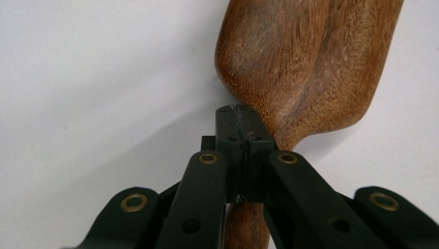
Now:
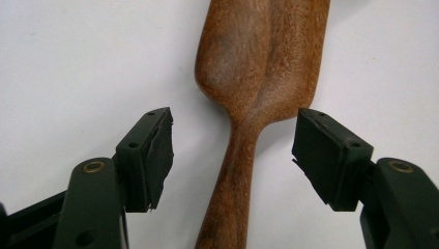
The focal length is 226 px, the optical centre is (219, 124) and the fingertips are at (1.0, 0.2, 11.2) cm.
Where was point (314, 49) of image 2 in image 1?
[382, 39]
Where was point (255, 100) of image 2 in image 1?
[295, 103]
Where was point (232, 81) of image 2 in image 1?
[267, 74]
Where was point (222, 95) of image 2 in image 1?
[250, 93]
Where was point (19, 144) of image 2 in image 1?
out of view
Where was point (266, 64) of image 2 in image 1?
[317, 55]
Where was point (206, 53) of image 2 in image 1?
[234, 30]
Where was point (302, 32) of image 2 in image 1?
[372, 13]
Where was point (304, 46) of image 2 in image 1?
[372, 33]
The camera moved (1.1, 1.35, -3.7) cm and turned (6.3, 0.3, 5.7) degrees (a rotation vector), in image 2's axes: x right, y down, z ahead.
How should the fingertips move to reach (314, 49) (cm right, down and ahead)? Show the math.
Match in image 1: (382, 39)
Lens distortion: small
Corrected for the turn = (382, 39) rotated by (-6.3, -0.3, -5.7) degrees = (366, 52)
Shift in x = 366 - 314 = 52 px
Pixels from centre = 366 - 219 = 147 px
Depth = (focal length * move right - pixels from centre * move ahead) / shift = (226 * 1.1 - 147 * (-3.7)) / 52 = (248.6 - (-543.9)) / 52 = 792.5 / 52 = 15.2 cm
Right of the camera = (x - centre x) * depth / focal length = (314 - 219) * 15.2 / 226 = 6.4 cm
Down from the camera = (y - centre y) * depth / focal length = (49 - 124) * 15.2 / 226 = -5.0 cm
Offset = (right, down, depth) - fingertips = (6.4, -5.0, 15.2) - (1.0, 0.2, 11.2) = (5.4, -5.2, 4.0) cm
Between the fingers? no
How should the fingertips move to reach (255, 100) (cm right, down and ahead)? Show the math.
Match in image 1: (295, 103)
Lens distortion: small
Corrected for the turn = (295, 103) rotated by (-6.3, -0.3, -5.7) degrees = (292, 121)
Shift in x = 292 - 255 = 37 px
Pixels from centre = 292 - 219 = 73 px
Depth = (focal length * move right - pixels from centre * move ahead) / shift = (226 * 1.1 - 73 * (-3.7)) / 37 = (248.6 - (-270.1)) / 37 = 518.7 / 37 = 14.0 cm
Right of the camera = (x - centre x) * depth / focal length = (255 - 219) * 14.0 / 226 = 2.2 cm
Down from the camera = (y - centre y) * depth / focal length = (100 - 124) * 14.0 / 226 = -1.5 cm
Offset = (right, down, depth) - fingertips = (2.2, -1.5, 14.0) - (1.0, 0.2, 11.2) = (1.2, -1.7, 2.8) cm
Between the fingers? no
